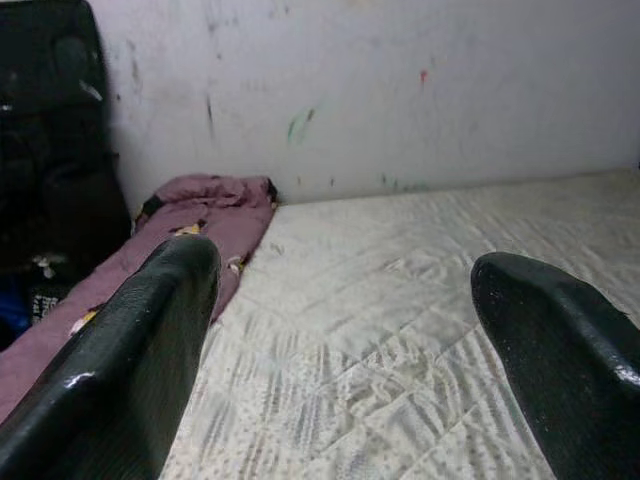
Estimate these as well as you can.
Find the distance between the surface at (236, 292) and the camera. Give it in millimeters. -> approximately 928 mm
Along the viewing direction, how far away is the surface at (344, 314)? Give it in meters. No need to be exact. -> approximately 0.80 m
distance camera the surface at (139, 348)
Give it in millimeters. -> approximately 62 mm
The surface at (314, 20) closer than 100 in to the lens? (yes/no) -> yes
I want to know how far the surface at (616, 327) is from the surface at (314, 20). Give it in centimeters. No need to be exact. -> approximately 136 cm
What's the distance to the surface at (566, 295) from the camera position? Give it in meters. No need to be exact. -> approximately 0.07 m
